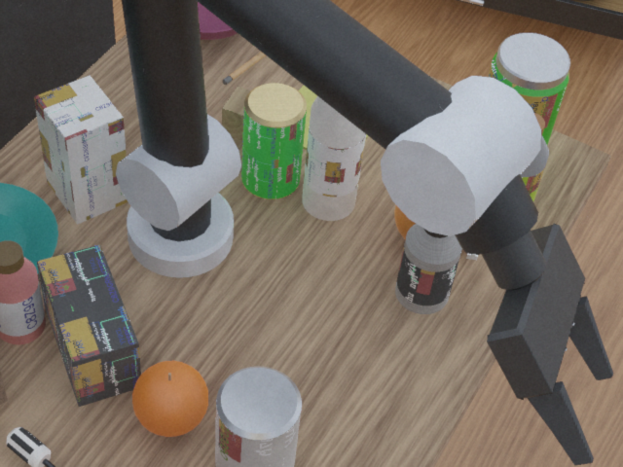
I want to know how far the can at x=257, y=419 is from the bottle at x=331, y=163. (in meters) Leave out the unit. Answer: 0.327
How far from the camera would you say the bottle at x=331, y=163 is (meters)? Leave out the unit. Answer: 1.215
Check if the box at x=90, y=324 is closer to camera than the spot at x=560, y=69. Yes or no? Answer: Yes.
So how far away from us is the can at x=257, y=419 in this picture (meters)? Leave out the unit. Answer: 0.993
